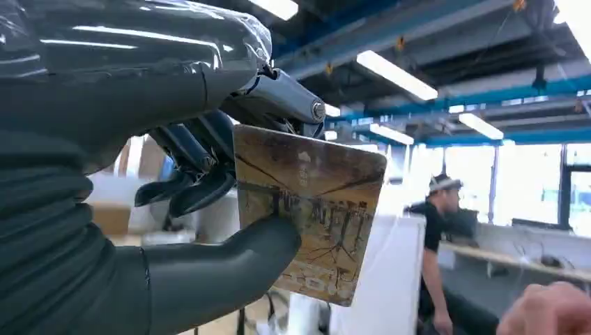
how far away is the spot at pixel (x=442, y=206) from the camera in this shot
In m, please. Return JSON.
=> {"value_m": 1.83}
